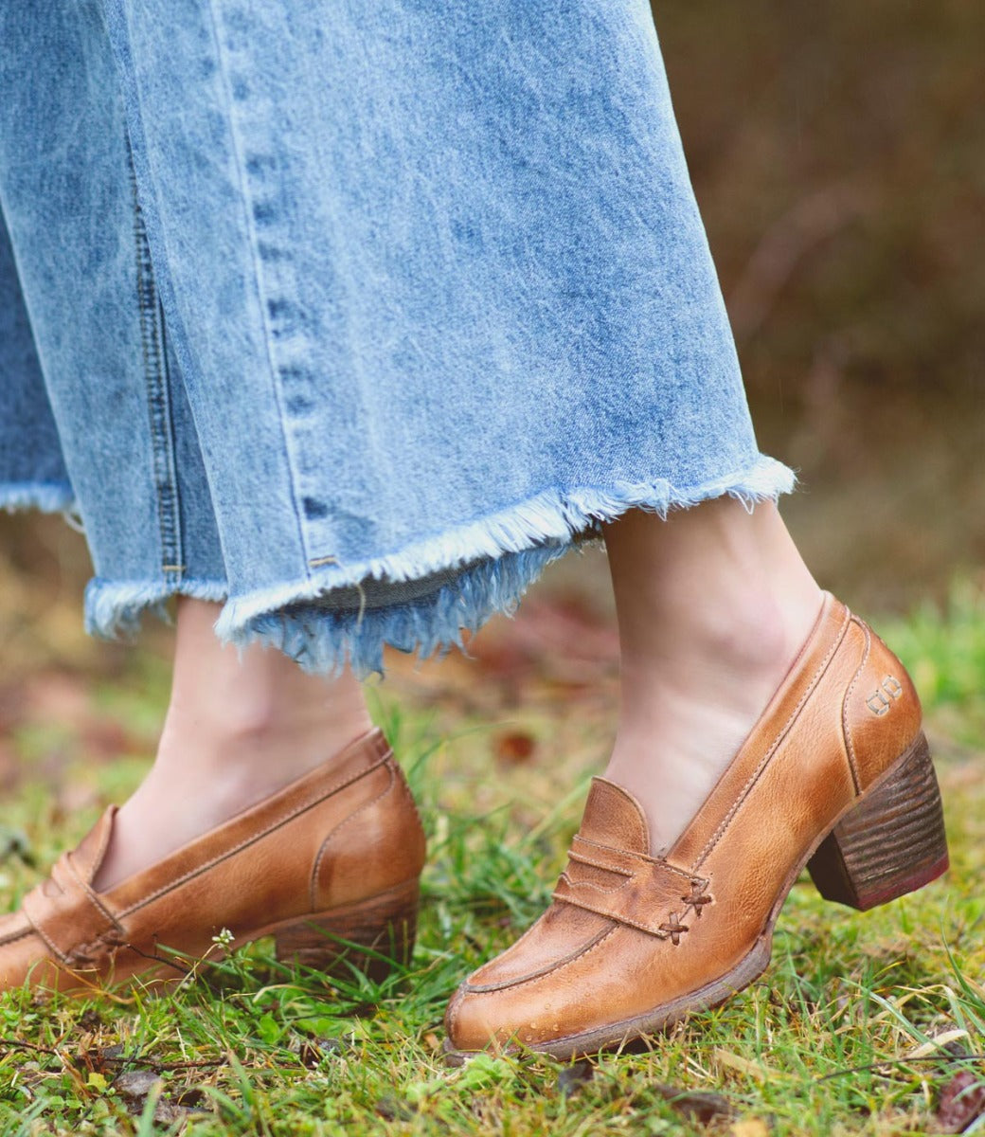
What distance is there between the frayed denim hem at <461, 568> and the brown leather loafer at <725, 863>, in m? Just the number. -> 0.160
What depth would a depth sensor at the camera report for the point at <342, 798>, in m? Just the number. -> 0.776
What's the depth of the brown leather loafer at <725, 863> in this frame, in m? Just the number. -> 0.686
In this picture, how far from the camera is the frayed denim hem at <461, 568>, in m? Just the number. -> 0.654
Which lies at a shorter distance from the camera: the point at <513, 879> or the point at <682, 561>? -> point at <682, 561>
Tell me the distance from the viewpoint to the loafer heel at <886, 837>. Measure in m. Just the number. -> 0.719
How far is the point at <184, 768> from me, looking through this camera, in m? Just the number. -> 0.774
